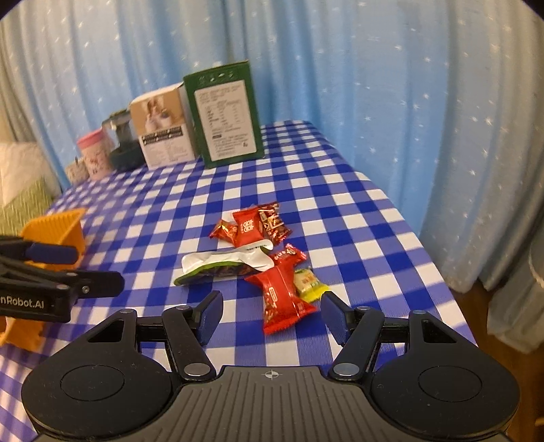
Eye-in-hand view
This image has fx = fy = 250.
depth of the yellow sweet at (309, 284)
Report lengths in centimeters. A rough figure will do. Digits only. 25
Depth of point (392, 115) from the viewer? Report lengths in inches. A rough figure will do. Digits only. 27
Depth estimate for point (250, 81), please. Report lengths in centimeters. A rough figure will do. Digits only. 41
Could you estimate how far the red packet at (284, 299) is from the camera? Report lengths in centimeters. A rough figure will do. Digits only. 22
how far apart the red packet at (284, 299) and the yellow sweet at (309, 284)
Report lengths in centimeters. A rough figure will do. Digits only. 4
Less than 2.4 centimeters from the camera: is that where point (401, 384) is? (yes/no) No
